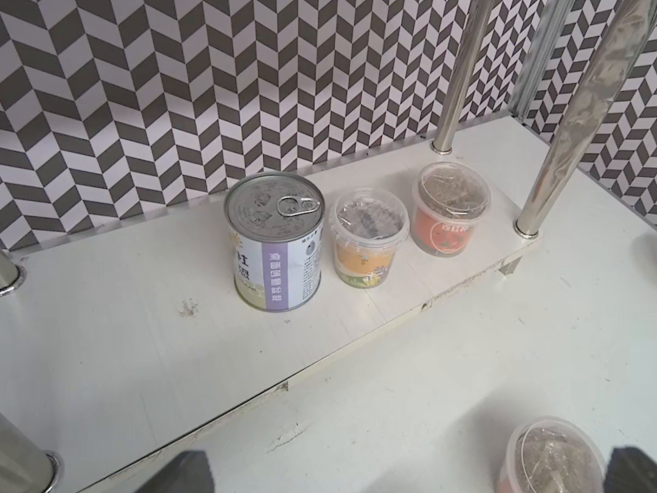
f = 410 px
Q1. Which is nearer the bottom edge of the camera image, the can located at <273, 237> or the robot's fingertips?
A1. the robot's fingertips

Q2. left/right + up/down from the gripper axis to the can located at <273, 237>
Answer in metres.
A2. 0.082 metres to the left, 0.055 metres down

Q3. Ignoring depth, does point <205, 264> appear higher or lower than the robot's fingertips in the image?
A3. higher

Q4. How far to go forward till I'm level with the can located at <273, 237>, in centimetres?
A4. 19.9 centimetres

